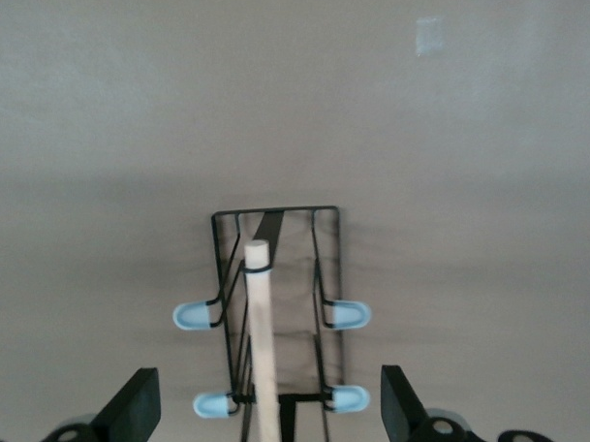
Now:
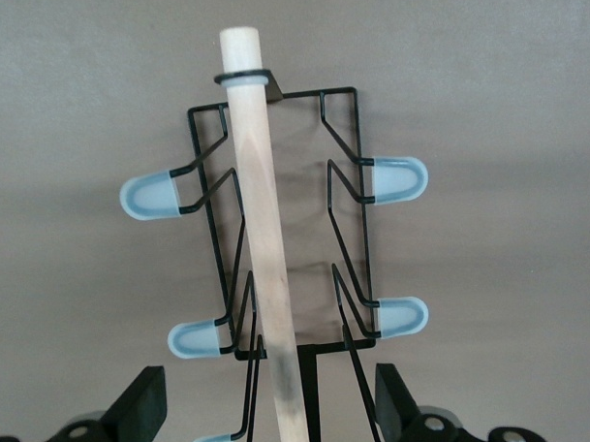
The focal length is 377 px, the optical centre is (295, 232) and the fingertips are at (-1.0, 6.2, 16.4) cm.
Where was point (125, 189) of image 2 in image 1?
[176, 310]
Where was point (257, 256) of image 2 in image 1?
[257, 366]
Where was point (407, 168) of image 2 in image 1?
[355, 308]
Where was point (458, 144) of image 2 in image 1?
[415, 252]
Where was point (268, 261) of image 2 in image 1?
[265, 370]
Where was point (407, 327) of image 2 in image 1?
[354, 406]
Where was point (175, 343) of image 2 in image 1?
[198, 406]
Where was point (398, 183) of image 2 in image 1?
[350, 317]
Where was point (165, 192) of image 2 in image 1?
[201, 313]
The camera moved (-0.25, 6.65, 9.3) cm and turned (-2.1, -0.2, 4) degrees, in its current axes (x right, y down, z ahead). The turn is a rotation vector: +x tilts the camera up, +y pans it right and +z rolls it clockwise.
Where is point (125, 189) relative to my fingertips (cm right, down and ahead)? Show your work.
Same point in image 1: (176, 310)
Lens distortion: small
Without the rotation = (176, 310) rotated by (2.1, 0.2, -4) degrees = (184, 304)
Disparity in y = 304 − 189 = 115 px
Pixels from centre = 304 − 232 = 72 px
Depth = (focal length × move down − pixels from centre × move ahead) / disparity = (377 × 6.65 − 72 × 9.3) / 115 = (2507.05 − 669.6) / 115 = 1837.45 / 115 = 16.0 cm
Right of the camera = (x − centre x) × depth / focal length = (125 − 295) × 16.0 / 377 = -7.2 cm
Down from the camera = (y − centre y) × depth / focal length = (189 − 232) × 16.0 / 377 = -1.8 cm
Offset = (right, down, depth) − fingertips = (-7.2, -1.8, 16.0) − (-1.0, 6.2, 16.4) = (-6.2, -8.0, -0.4) cm
Between the fingers? no
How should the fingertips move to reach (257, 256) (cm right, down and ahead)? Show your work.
Same point in image 1: (257, 366)
Lens distortion: small
Without the rotation = (257, 366) rotated by (2.1, 0.2, -4) degrees = (268, 353)
Disparity in y = 353 − 256 = 97 px
Pixels from centre = 353 − 232 = 121 px
Depth = (focal length × move down − pixels from centre × move ahead) / disparity = (377 × 6.65 − 121 × 9.3) / 97 = (2507.05 − 1125.3) / 97 = 1381.75 / 97 = 14.2 cm
Right of the camera = (x − centre x) × depth / focal length = (257 − 295) × 14.2 / 377 = -1.4 cm
Down from the camera = (y − centre y) × depth / focal length = (256 − 232) × 14.2 / 377 = 0.9 cm
Offset = (right, down, depth) − fingertips = (-1.4, 0.9, 14.2) − (-1.0, 6.2, 16.4) = (-0.4, -5.3, -2.2) cm
Between the fingers? no
